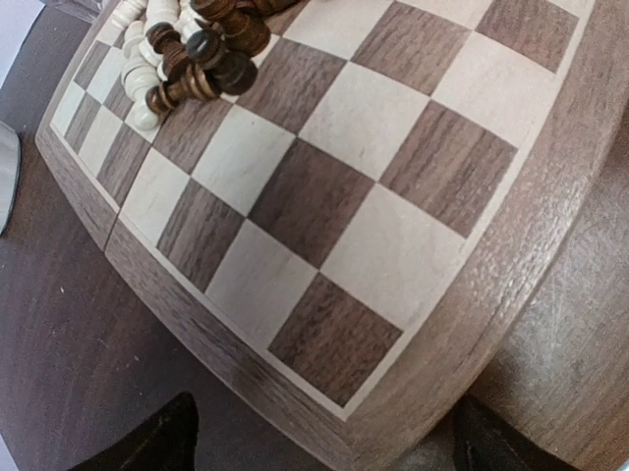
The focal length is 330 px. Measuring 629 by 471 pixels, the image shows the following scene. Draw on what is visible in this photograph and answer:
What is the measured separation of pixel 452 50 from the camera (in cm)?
8.6

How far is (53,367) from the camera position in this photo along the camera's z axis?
0.185 metres

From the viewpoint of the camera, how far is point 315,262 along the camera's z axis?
0.316 ft

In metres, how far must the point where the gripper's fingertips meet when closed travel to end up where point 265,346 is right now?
0.029

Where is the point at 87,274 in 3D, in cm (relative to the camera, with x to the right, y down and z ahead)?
(-14.5, 1.8, 16.8)

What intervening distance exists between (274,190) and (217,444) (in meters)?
0.122

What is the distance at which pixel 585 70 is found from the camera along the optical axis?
7.2 cm

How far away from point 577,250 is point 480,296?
0.163ft

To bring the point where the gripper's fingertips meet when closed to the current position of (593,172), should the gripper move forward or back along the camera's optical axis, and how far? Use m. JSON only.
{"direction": "back", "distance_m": 0.021}

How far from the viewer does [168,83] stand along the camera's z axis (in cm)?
10.2

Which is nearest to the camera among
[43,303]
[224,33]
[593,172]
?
[593,172]

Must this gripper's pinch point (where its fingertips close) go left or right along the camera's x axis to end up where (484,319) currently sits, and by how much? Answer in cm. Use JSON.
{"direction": "right", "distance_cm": 4.2}

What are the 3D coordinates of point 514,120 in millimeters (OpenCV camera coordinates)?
(55, -36, 80)

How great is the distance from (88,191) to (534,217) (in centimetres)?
18.3

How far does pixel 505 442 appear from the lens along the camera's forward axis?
0.204 feet

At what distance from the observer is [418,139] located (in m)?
0.089

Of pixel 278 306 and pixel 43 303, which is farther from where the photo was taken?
pixel 43 303

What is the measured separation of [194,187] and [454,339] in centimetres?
9.8

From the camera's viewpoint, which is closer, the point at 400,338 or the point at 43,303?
the point at 400,338

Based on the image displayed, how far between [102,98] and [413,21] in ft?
0.509

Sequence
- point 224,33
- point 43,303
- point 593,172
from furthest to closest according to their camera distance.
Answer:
1. point 43,303
2. point 224,33
3. point 593,172

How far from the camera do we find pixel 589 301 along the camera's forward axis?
90 mm

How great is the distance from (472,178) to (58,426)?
0.329m

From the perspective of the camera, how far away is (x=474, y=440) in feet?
0.252

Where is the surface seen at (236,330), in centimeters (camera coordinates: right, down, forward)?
(-2.8, 2.8, 10.4)

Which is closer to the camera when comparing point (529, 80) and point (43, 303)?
point (529, 80)

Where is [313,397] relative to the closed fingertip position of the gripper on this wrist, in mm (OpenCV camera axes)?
(-4, -6, 1)
